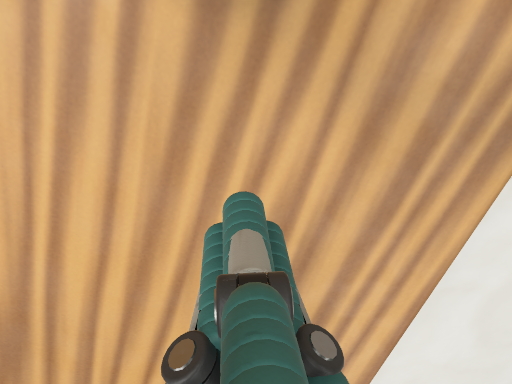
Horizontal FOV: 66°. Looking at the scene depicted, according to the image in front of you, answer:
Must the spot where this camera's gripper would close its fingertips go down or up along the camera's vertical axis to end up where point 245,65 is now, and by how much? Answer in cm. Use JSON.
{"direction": "up", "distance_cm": 11.4}

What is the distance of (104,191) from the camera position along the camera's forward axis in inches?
13.86

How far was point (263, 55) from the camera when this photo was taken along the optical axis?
300 millimetres

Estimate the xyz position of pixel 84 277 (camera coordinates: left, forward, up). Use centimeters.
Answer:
(17.5, 40.3, -8.7)

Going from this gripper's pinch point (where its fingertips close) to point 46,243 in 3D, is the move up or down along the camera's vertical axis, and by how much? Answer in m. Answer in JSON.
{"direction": "down", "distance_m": 0.032}

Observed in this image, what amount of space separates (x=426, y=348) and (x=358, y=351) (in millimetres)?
1540

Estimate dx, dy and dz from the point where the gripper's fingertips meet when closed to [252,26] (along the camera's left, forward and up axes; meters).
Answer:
(-0.001, 0.159, 0.138)

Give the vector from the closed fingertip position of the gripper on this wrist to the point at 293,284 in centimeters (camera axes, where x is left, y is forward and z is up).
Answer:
(-1.4, -1.5, -1.0)

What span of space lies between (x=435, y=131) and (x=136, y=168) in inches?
10.31

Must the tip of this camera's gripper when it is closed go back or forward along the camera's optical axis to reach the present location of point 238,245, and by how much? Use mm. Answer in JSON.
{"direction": "back", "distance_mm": 26}

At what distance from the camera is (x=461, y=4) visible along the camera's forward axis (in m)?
0.291

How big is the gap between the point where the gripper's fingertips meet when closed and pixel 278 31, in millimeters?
212

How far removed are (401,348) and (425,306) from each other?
0.274 metres

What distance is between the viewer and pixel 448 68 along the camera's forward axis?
0.316 m

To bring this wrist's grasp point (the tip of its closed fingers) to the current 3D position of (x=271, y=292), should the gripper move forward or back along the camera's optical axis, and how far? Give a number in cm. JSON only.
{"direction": "back", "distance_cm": 5.1}

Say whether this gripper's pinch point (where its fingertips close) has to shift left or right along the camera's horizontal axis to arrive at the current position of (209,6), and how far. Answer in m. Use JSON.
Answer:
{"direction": "left", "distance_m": 0.029}

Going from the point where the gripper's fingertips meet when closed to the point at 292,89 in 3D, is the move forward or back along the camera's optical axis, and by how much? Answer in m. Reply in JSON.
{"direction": "forward", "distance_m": 0.186}

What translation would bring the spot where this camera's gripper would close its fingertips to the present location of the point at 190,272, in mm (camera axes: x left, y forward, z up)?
(64, 281, -66)

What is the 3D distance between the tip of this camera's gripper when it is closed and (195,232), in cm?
26.1

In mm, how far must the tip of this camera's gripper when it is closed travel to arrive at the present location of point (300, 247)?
281
